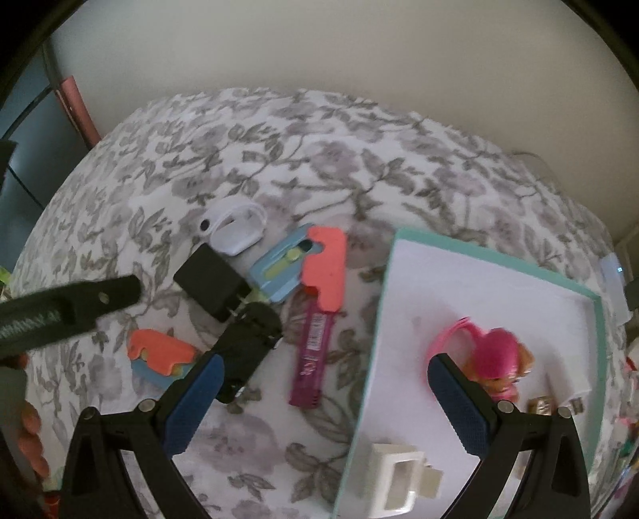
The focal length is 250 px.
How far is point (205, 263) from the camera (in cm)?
17.5
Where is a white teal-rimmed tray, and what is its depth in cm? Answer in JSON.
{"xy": [471, 280], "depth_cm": 19.0}
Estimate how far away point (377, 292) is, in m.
0.192
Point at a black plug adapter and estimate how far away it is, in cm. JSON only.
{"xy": [209, 277], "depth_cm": 17.2}
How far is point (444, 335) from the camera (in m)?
0.159
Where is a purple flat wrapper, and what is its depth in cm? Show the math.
Position in the image: (313, 352)
Endpoints: (298, 351), (326, 357)
Size in pixels = sqrt((326 - 298)**2 + (357 - 351)**2) = 29 px
Real size ~ 2.0 cm
Distance = focal length * real size / size in pixels = 250 * 2.0 / 29 = 17.2 cm
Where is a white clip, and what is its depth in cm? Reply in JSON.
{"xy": [395, 479], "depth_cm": 11.3}
